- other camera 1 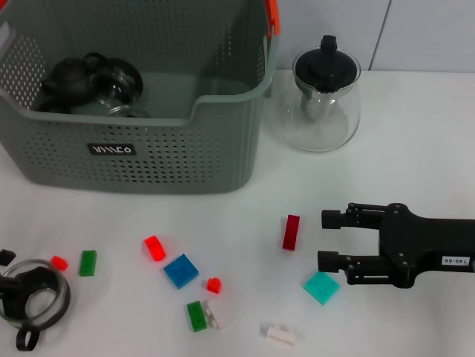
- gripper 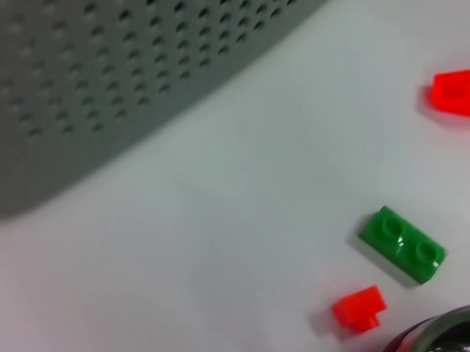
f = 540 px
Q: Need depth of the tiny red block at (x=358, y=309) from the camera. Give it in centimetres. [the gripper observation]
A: 21.6 centimetres.
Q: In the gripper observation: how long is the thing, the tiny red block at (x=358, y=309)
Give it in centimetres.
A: 2.1 centimetres.
